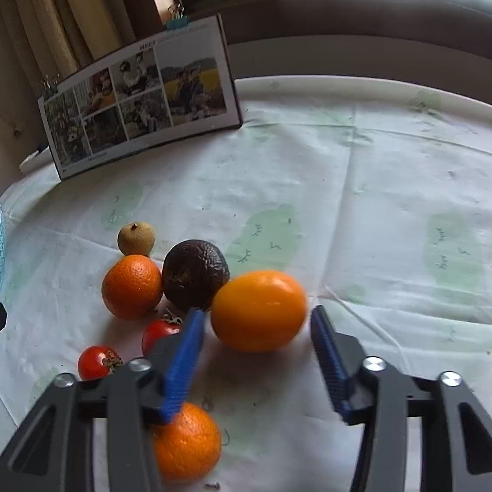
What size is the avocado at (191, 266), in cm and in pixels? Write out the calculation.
Real size ≈ 4.0 cm
Edges: (183, 241), (205, 311)
Apparent size = sqrt((205 - 183)^2 + (311 - 241)^2) = 73 px
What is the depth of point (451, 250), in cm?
13.5
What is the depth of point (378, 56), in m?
0.434
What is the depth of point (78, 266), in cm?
19.1
